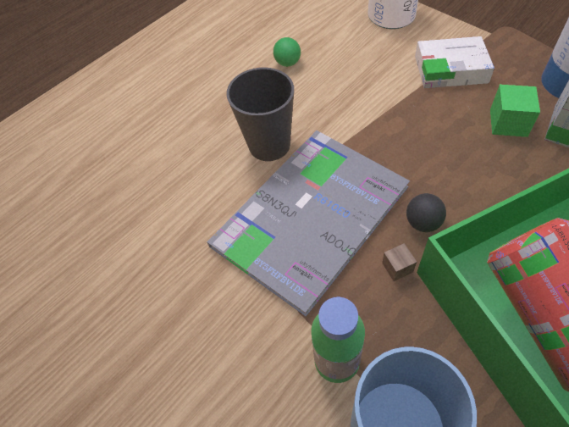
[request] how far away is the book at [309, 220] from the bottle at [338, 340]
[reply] That's roughly 19.3cm.
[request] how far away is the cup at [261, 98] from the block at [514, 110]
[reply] That's roughly 30.5cm.
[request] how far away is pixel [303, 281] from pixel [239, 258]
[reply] That's roughly 7.5cm.
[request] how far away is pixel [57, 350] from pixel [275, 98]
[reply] That's roughly 36.4cm.
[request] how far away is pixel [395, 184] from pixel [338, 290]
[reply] That's roughly 14.6cm.
